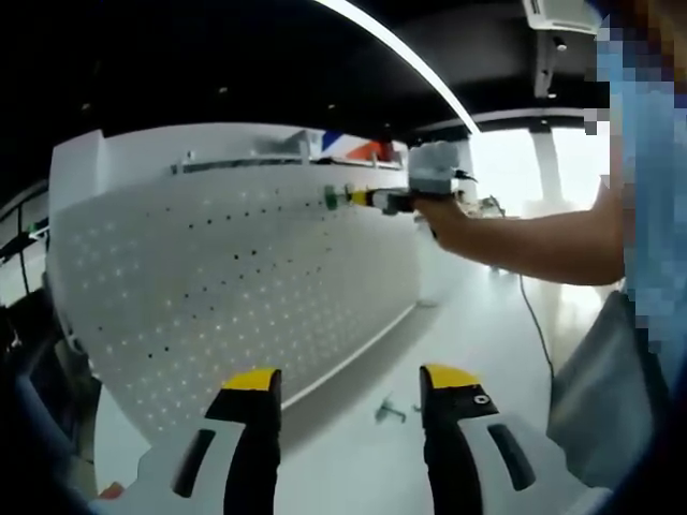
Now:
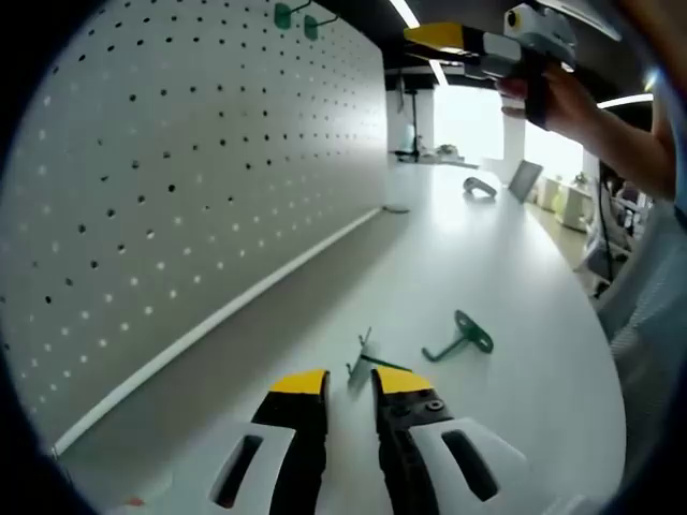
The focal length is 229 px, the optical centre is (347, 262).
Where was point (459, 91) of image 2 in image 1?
[492, 137]
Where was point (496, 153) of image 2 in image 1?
[535, 194]
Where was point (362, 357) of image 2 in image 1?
[382, 408]
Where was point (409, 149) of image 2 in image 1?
hidden
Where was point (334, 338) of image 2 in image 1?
[372, 399]
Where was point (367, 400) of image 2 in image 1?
[382, 426]
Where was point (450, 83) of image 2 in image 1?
[482, 130]
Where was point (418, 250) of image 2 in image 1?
[431, 344]
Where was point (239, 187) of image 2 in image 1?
[323, 324]
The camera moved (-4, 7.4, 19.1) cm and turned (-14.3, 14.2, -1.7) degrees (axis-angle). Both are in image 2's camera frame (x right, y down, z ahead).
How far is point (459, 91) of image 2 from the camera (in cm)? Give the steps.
Match in image 1: (492, 137)
Lens distortion: too large to triangulate
Depth ≈ 356.8 cm
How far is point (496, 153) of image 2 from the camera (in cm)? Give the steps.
Match in image 1: (535, 194)
Lens distortion: too large to triangulate
Depth ≈ 382.6 cm
